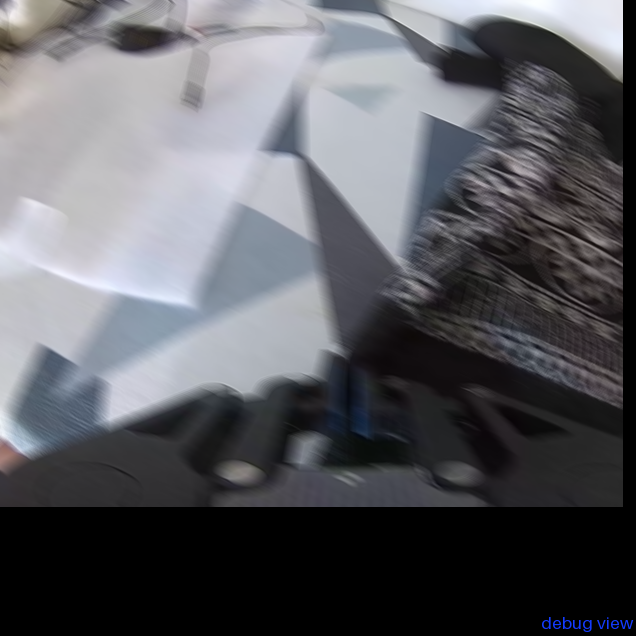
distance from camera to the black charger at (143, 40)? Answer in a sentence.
I'd say 347 millimetres.
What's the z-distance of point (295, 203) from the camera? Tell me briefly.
Depth: 233 millimetres.
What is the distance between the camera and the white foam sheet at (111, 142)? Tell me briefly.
Looks like 260 millimetres.
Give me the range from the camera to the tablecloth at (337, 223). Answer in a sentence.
Its depth is about 227 millimetres.
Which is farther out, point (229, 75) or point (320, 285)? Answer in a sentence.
The farther one is point (229, 75).
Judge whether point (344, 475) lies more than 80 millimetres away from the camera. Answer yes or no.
No
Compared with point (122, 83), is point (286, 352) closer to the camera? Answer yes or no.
Yes
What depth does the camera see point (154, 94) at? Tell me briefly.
About 297 millimetres.
